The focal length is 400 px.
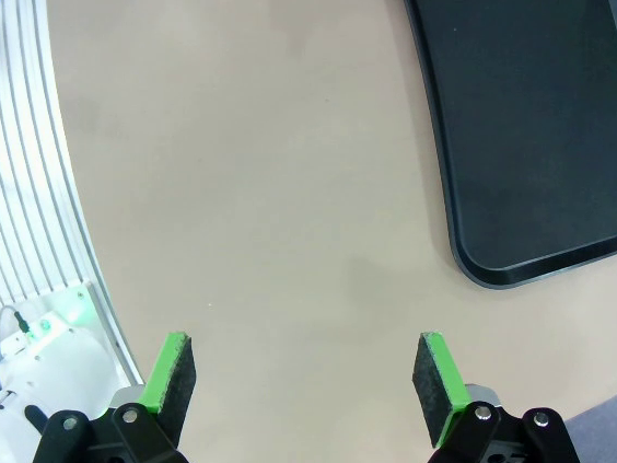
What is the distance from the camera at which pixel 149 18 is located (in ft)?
0.942

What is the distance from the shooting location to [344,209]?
1.084 ft

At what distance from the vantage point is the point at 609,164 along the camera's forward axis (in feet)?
1.057

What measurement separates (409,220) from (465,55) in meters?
0.153

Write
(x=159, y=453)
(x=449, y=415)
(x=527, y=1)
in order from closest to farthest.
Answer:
(x=159, y=453), (x=449, y=415), (x=527, y=1)

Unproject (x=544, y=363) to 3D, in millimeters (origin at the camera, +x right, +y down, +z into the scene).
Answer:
(269, 147, 378)

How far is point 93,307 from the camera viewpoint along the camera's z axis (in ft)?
1.555

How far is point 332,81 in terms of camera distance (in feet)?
1.004

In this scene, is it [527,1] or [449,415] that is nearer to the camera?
[449,415]

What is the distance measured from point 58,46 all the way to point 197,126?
0.543 feet

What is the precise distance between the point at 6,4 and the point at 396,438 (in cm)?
78.6

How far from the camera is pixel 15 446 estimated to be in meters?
0.282

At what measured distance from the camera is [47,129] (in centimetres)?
43.5

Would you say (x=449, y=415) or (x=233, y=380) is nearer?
(x=449, y=415)

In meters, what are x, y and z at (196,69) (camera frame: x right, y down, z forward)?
(-0.092, -0.134, 0.300)

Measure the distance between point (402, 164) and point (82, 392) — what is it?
46.3cm

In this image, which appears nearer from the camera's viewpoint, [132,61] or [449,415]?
[449,415]

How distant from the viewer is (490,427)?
81mm

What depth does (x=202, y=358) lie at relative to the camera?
1.180ft

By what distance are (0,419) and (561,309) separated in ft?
2.024

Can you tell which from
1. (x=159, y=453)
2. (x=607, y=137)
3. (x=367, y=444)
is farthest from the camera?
(x=367, y=444)

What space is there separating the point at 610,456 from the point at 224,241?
98.55 inches

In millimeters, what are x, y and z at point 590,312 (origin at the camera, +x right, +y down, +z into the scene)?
(322, 88, 366)
